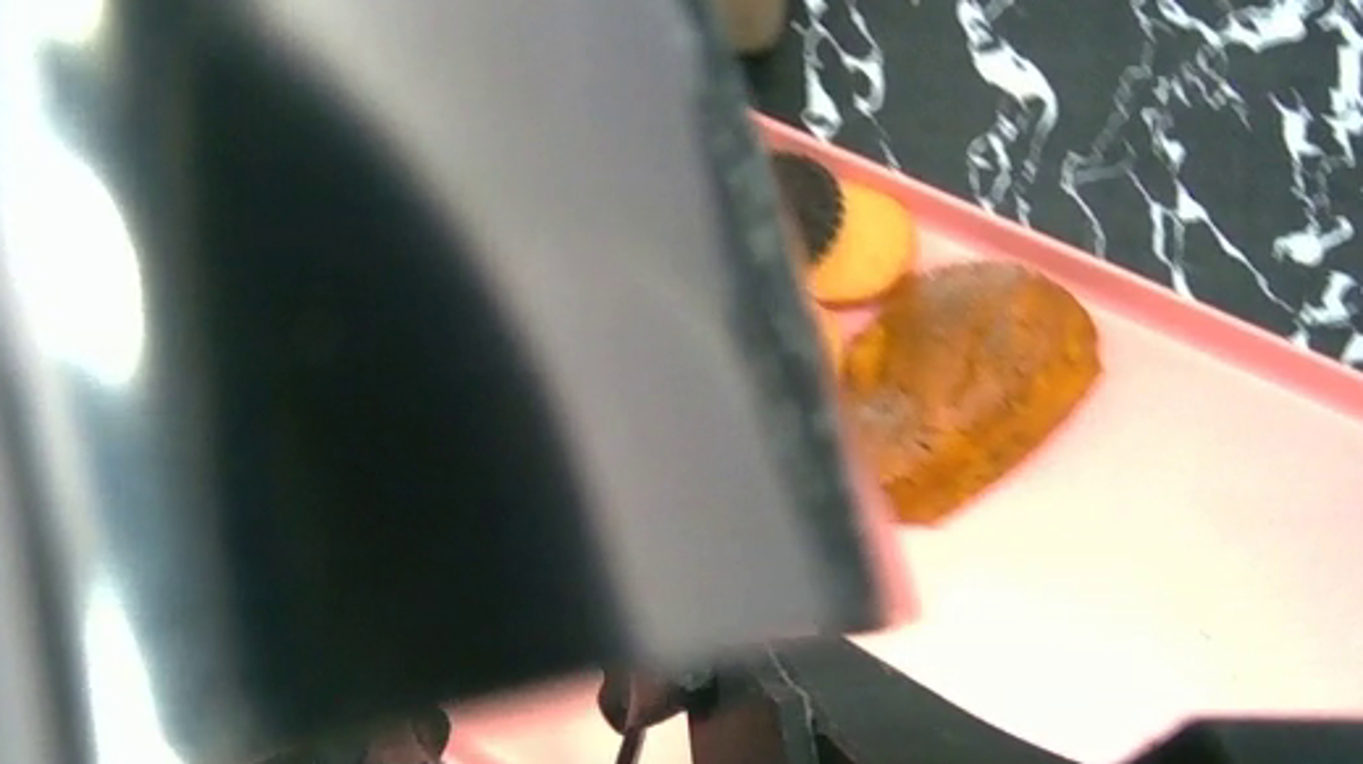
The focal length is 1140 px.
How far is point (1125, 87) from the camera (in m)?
0.363
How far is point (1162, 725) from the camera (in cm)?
30.2
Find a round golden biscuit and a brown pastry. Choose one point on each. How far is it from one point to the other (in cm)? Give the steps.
Round golden biscuit: at (870, 255), depth ≈ 34.5 cm
Brown pastry: at (970, 363), depth ≈ 31.6 cm
Difference across the image ≈ 4.0 cm
Depth difference = 34.5 - 31.6 = 2.9 cm
Total distance = √(difference across the image² + depth difference²) = √(4.0² + 2.9²) = 4.9 cm
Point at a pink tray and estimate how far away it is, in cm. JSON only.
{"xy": [1272, 544], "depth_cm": 31.1}
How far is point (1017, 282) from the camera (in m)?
0.320
